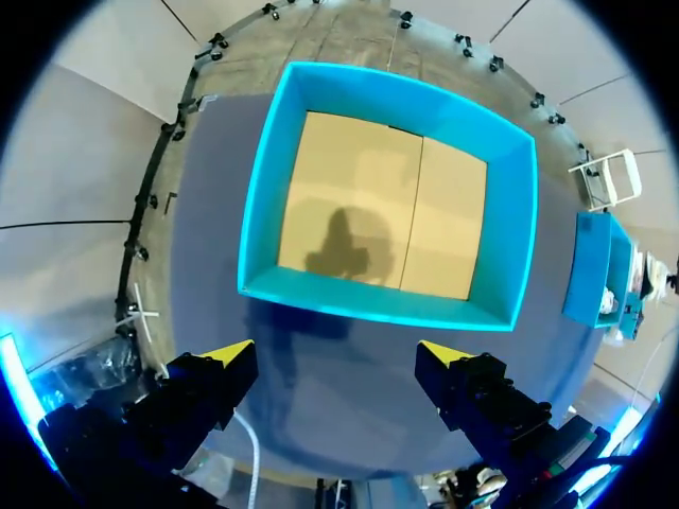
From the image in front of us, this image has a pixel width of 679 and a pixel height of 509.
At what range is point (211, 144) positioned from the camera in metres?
0.35

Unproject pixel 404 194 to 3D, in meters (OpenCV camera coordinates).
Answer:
(0.112, -0.109, 0.353)

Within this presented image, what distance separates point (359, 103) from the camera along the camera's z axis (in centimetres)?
28.2

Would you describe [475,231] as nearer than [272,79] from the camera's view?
Yes

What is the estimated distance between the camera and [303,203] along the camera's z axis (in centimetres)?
35.4

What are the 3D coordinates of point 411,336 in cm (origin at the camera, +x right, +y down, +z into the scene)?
(13.7, 14.4, 38.7)

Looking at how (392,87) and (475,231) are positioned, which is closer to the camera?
(392,87)

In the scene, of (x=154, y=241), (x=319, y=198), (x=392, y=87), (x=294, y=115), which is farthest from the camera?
(x=154, y=241)

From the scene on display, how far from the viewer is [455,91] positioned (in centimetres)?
102.7

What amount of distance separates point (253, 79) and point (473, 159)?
4.671 ft

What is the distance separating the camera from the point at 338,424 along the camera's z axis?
16.31 inches

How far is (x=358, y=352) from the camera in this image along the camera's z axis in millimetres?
390

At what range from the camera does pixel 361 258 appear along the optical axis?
365mm

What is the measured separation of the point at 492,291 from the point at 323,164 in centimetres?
35.0

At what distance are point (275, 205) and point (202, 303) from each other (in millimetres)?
257

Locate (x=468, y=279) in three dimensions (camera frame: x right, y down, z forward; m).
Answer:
(0.245, 0.037, 0.369)

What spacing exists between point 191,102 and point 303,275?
1.53 m

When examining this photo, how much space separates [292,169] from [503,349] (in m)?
0.60

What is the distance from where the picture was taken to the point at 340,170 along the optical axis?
348mm

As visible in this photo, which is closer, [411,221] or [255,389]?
[411,221]

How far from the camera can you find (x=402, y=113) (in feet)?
0.94

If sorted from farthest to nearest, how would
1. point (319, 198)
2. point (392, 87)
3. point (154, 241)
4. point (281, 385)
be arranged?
point (154, 241)
point (281, 385)
point (319, 198)
point (392, 87)

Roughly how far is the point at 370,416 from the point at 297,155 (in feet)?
1.80
